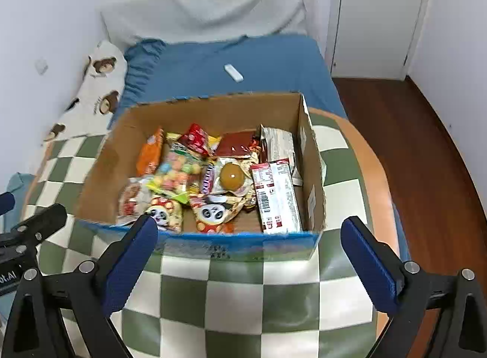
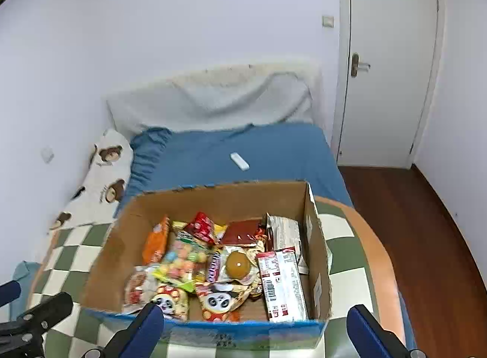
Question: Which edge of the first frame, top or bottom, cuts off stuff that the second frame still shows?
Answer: Top.

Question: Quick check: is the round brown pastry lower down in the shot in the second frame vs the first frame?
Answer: Yes.

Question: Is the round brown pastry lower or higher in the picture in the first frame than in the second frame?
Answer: Higher.

